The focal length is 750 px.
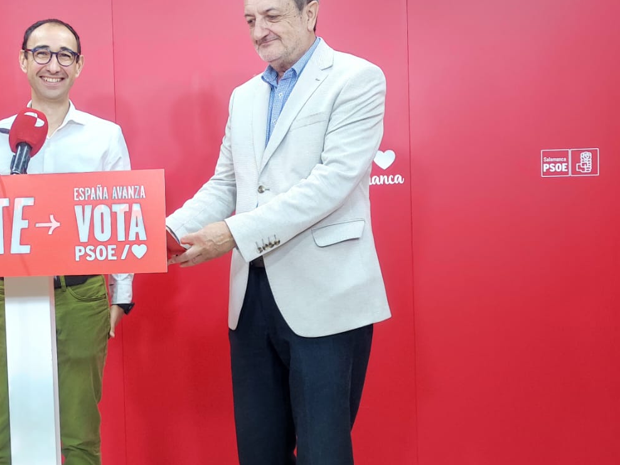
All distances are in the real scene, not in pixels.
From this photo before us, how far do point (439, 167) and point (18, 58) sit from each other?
1.70 meters

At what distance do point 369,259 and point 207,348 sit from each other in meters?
1.33

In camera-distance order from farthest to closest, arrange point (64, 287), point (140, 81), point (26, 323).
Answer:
point (140, 81), point (64, 287), point (26, 323)

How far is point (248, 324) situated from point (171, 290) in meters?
1.13

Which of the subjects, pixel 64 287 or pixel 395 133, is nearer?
pixel 64 287

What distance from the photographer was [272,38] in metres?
1.80

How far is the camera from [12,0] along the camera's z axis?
2.80m

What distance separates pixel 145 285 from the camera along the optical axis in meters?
2.92

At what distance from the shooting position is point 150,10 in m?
2.84

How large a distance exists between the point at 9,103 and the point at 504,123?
191 centimetres

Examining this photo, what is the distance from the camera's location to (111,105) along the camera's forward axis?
2857 millimetres

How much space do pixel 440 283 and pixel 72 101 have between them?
62.8 inches

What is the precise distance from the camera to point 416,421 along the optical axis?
3.02 m

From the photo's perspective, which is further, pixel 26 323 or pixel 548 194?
pixel 548 194

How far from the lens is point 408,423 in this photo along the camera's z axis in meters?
3.02

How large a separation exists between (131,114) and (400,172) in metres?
1.06

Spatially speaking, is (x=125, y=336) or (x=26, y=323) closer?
(x=26, y=323)

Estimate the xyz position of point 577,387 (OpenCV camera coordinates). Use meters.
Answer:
(0.99, 0.58, 3.06)

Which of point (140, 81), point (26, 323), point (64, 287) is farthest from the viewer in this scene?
point (140, 81)

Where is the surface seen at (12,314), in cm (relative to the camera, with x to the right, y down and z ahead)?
(-46, 13, 112)

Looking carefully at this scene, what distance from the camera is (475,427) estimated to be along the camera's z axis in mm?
3043

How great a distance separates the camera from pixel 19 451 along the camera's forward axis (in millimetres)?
1110

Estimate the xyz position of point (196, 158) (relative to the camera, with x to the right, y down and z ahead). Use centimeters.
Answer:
(-45, -29, 290)
